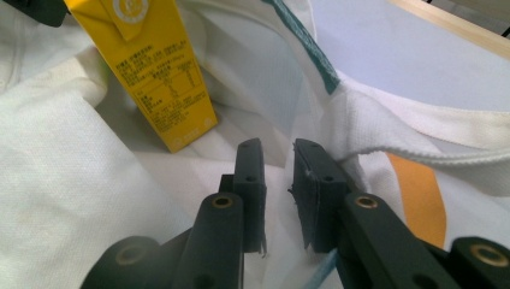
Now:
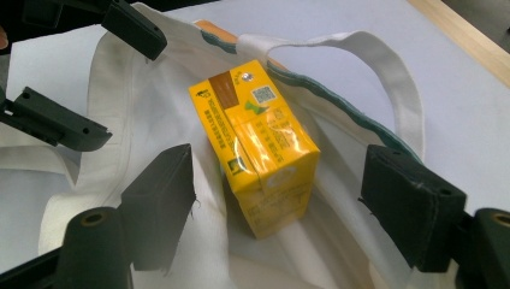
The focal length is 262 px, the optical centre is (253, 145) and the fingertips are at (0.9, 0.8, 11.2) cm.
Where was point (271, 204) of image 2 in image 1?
[151, 71]
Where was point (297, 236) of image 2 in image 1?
[213, 142]
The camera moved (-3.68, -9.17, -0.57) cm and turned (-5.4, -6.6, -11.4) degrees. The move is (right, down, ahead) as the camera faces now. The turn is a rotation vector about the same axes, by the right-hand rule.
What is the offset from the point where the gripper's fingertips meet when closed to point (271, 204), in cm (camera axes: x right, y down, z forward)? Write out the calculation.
Same point in image 1: (151, 71)
Lens distortion: small
Corrected for the turn = (151, 71) rotated by (5.4, 6.6, 11.4) degrees = (200, 31)
Parallax in y = 31 - 204 = -173 px
Pixels from centre = 31 - 145 = -114 px
Depth = (focal length · move down - pixels from centre · move ahead) / parallax = (262 · (-9.17) - (-114) · (-0.57)) / (-173) = (-2402.54 - 64.98) / (-173) = -2467.52 / (-173) = 14.3 cm
Right of the camera = (x - centre x) · depth / focal length = (271 - 253) · 14.3 / 262 = 1.0 cm
Down from the camera = (y - centre y) · depth / focal length = (204 - 145) · 14.3 / 262 = 3.2 cm
Offset = (right, down, depth) - fingertips = (1.0, 3.2, 14.3) - (0.9, 0.8, 11.2) = (0.1, 2.4, 3.1) cm
Between the fingers? no
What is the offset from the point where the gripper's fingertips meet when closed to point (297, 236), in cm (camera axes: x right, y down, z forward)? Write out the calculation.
Same point in image 1: (213, 142)
Lens distortion: small
Corrected for the turn = (213, 142) rotated by (5.4, 6.6, 11.4) degrees = (247, 113)
Parallax in y = 113 - 236 = -123 px
Pixels from centre = 113 - 145 = -32 px
Depth = (focal length · move down - pixels from centre · move ahead) / parallax = (262 · (-9.17) - (-32) · (-0.57)) / (-123) = (-2402.54 - 18.24) / (-123) = -2420.78 / (-123) = 19.7 cm
Right of the camera = (x - centre x) · depth / focal length = (297 - 253) · 19.7 / 262 = 3.3 cm
Down from the camera = (y - centre y) · depth / focal length = (236 - 145) · 19.7 / 262 = 6.8 cm
Offset = (right, down, depth) - fingertips = (3.3, 6.8, 19.7) - (0.9, 0.8, 11.2) = (2.4, 6.0, 8.5) cm
Between the fingers? no
